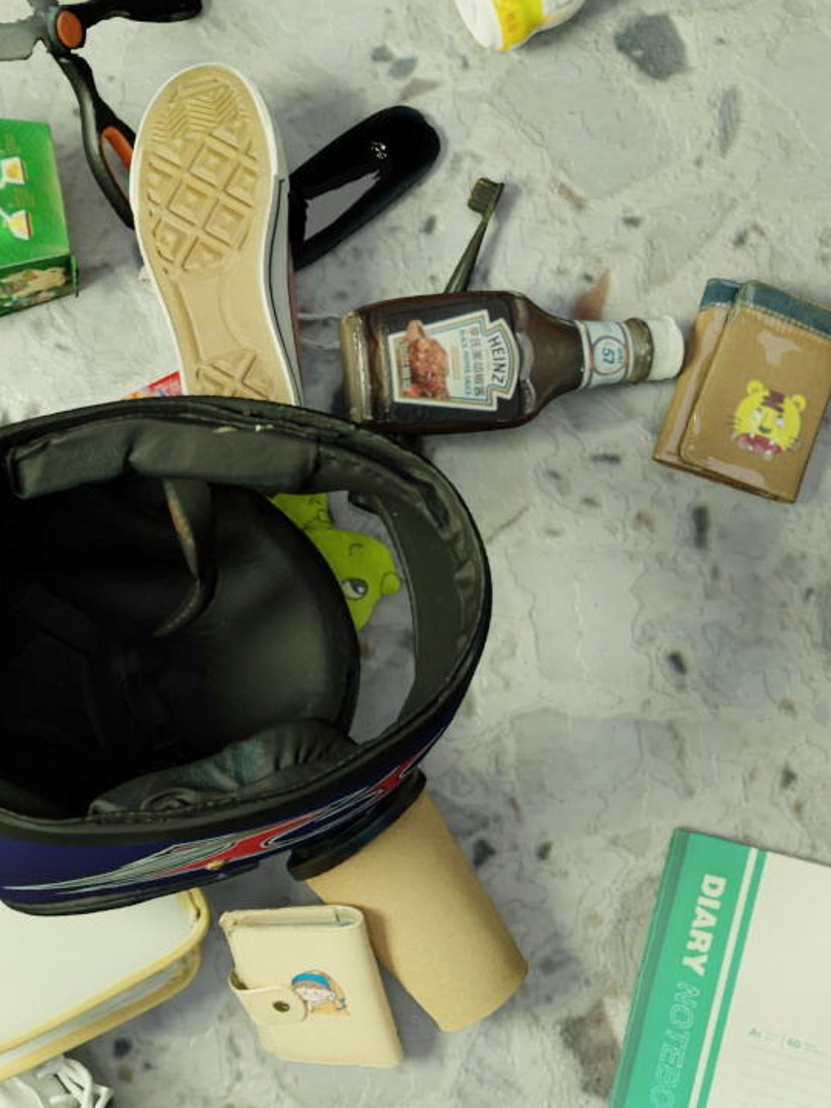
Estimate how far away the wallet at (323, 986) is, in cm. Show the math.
Edges: (221, 916), (400, 1063)
True size across the line of sight ~ 12.7 cm
Size in the image = sqrt((400 - 221)**2 + (1063 - 916)**2) = 232 px
Focal length ~ 1410 px
Depth = focal length * true size / size in the image = 1410 * 12.7 / 232 = 77.2 cm
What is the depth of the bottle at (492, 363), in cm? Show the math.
Edges: (342, 371), (684, 348)
True size across the line of sight ~ 19.6 cm
Size in the image = sqrt((684 - 342)**2 + (371 - 348)**2) = 343 px
Depth = focal length * true size / size in the image = 1410 * 19.6 / 343 = 80.6 cm
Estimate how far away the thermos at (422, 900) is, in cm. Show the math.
Edges: (359, 828), (485, 1019)
True size across the line of sight ~ 12.7 cm
Size in the image = sqrt((485 - 359)**2 + (1019 - 828)**2) = 229 px
Depth = focal length * true size / size in the image = 1410 * 12.7 / 229 = 78.2 cm
